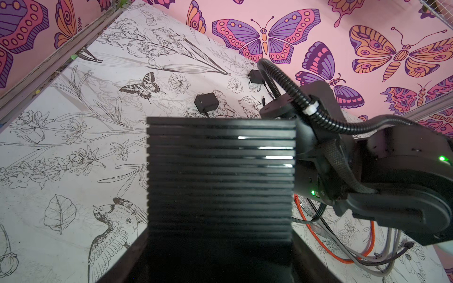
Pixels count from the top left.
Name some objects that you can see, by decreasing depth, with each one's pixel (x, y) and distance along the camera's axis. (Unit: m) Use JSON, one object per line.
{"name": "black power adapter", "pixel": [255, 76], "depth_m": 0.512}
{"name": "black power adapter", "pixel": [204, 103], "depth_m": 0.374}

